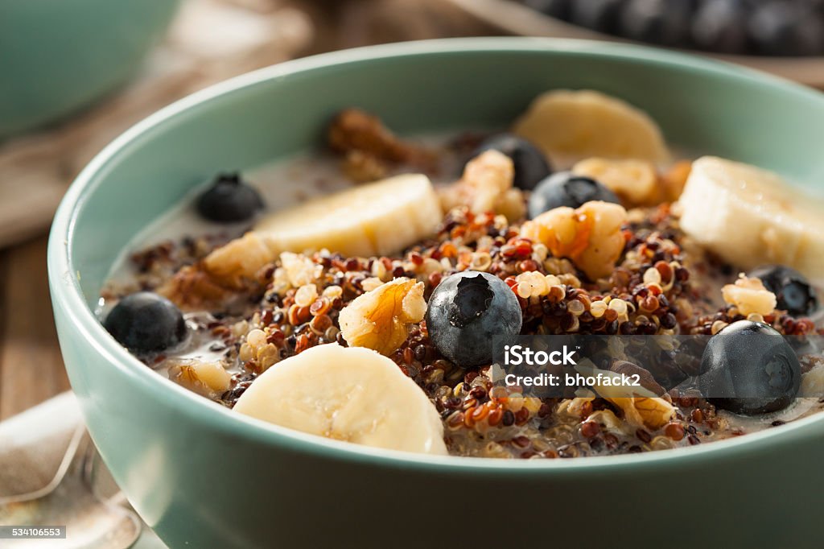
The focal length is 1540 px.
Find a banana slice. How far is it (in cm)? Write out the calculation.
Position in the image: (346, 399)
Edge pixels: (255, 381), (440, 420)
Apparent size = sqrt((440 - 255)^2 + (420 - 381)^2) = 189 px
Actual size: about 2.7 cm
Distance from the camera = focal length * actual size / apparent size = 1540 * 2.7 / 189 = 22.0 cm
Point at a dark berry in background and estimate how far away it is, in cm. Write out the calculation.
Position in the image: (567, 193)
Edge pixels: (529, 198), (613, 192)
Apparent size = sqrt((613 - 529)^2 + (198 - 192)^2) = 84 px
Actual size: about 1.5 cm
Distance from the camera = focal length * actual size / apparent size = 1540 * 1.5 / 84 = 27.5 cm
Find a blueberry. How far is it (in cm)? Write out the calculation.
Position in the image: (749, 369)
Edge pixels: (701, 361), (800, 378)
Apparent size = sqrt((800 - 701)^2 + (378 - 361)^2) = 100 px
Actual size: about 1.6 cm
Distance from the camera = focal length * actual size / apparent size = 1540 * 1.6 / 100 = 24.6 cm
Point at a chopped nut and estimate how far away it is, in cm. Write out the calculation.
Position in the image: (219, 274)
Edge pixels: (171, 300), (268, 248)
Apparent size = sqrt((268 - 171)^2 + (300 - 248)^2) = 110 px
Actual size: about 1.9 cm
Distance from the camera = focal length * actual size / apparent size = 1540 * 1.9 / 110 = 26.6 cm
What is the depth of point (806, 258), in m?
0.281
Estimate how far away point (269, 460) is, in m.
0.206
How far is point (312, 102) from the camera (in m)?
0.322
